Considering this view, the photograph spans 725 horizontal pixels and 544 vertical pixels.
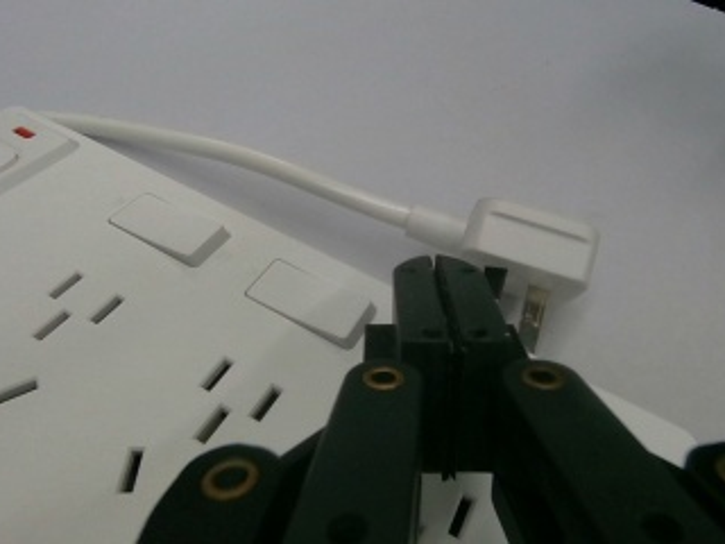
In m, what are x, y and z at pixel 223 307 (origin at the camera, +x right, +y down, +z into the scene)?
(-0.032, 0.008, 0.116)

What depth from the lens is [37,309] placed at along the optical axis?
0.112 metres

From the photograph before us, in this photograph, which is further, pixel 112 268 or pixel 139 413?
pixel 112 268

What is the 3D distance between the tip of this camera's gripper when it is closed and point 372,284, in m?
0.017

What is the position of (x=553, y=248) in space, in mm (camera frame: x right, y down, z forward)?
(50, -6, 127)

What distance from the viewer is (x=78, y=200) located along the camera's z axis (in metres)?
0.134

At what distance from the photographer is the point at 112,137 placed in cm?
18.1

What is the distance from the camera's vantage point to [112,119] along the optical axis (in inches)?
7.15

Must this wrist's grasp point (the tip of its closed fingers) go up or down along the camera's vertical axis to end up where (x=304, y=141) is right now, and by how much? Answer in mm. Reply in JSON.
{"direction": "up", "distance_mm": 60}

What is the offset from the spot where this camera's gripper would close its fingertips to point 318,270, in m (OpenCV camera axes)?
(-0.026, -0.008, 0.013)

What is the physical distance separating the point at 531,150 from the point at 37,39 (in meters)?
0.228

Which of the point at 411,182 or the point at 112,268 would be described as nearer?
the point at 112,268

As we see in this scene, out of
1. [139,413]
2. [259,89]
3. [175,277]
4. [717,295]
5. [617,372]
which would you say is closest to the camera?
[139,413]

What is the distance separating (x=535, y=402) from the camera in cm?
6.4

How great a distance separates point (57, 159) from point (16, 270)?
4.1cm

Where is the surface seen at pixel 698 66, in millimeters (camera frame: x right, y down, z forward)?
(195, -119, 275)

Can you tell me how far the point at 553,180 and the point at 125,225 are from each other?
0.513 ft

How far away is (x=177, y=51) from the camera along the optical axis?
0.233 metres

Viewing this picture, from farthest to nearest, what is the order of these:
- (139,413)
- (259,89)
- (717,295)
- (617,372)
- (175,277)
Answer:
1. (259,89)
2. (717,295)
3. (617,372)
4. (175,277)
5. (139,413)

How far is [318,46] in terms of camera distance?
24.8 cm

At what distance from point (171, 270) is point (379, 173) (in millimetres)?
94

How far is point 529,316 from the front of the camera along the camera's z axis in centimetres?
13.8

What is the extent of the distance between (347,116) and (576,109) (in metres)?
0.112

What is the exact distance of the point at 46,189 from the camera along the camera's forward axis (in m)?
0.135

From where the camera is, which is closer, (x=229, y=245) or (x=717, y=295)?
(x=229, y=245)

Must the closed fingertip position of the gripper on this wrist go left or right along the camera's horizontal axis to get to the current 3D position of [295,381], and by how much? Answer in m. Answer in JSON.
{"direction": "left", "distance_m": 0.029}
